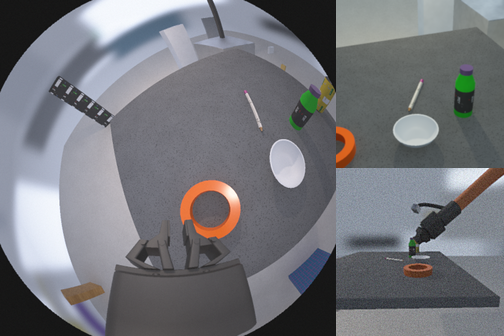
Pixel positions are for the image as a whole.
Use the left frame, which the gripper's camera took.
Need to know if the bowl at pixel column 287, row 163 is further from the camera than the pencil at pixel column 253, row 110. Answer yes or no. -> No
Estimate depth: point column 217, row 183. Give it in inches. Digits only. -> 7.7
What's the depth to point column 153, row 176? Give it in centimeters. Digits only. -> 28.4
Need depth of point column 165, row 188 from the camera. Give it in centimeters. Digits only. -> 26.2
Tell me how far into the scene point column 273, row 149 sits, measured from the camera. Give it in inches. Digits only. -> 6.4
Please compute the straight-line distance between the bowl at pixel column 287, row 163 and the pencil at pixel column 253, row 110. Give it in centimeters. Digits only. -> 15.0
